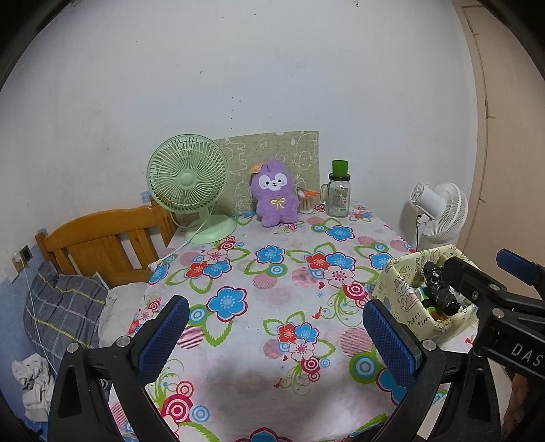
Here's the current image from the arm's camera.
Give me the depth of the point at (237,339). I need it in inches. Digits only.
12.9
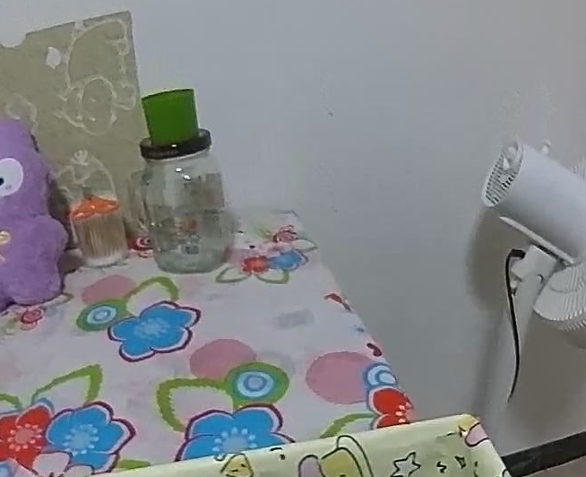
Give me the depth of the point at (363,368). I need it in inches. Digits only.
16.4
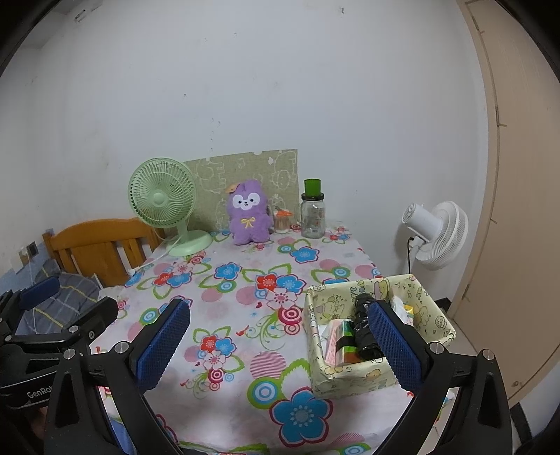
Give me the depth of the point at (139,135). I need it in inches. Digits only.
25.4
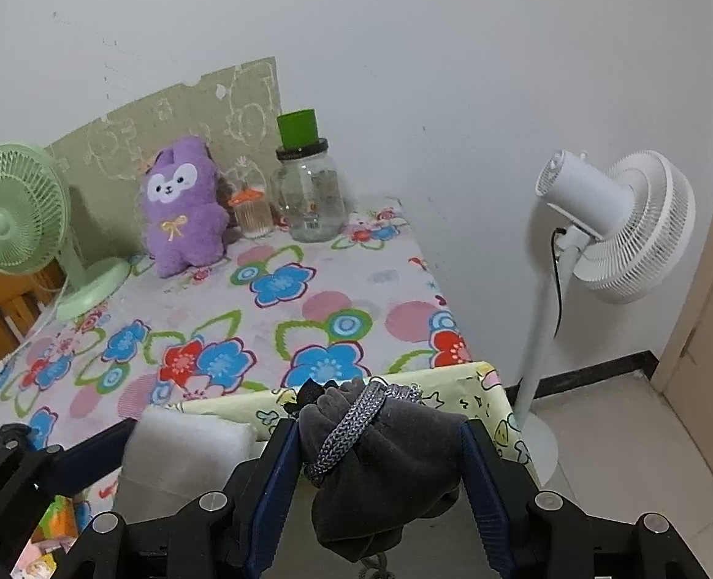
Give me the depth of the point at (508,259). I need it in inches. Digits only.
30.2
